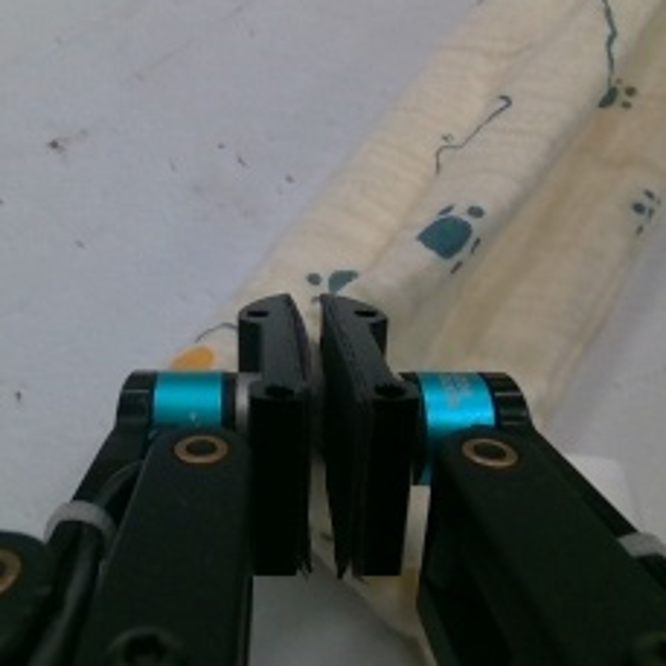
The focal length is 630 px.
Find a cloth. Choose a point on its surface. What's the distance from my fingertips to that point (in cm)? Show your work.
Where the fingertips would meet: pixel (298, 361), depth ≈ 11.4 cm
Cloth: pixel (481, 219), depth ≈ 14.2 cm
Ahead = object depth - fingertip depth = 14.2 - 11.4 = 2.8 cm
Right of the fingertips ≈ 4.4 cm
Down from the fingertips ≈ -3.0 cm
Total distance = √(ahead² + right² + down²) = √(2.8² + 4.4² + (-3.0)²) = 6.0 cm
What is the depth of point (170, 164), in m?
0.194
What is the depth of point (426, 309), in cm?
13.4
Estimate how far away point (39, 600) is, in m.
0.053
